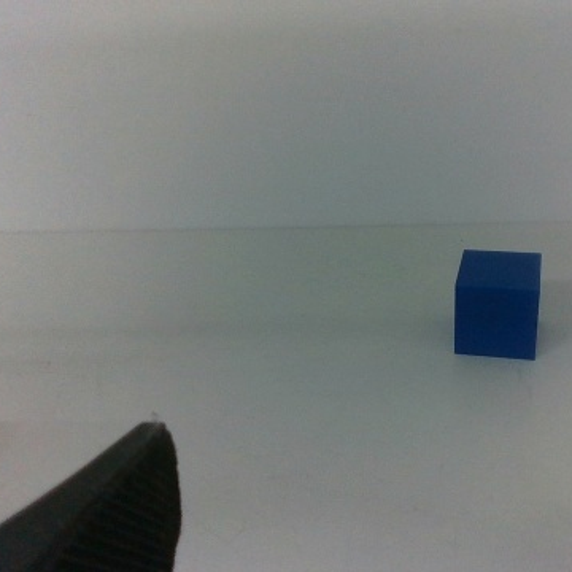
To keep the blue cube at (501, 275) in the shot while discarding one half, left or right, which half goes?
left
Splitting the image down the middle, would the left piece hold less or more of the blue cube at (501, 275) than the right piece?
less
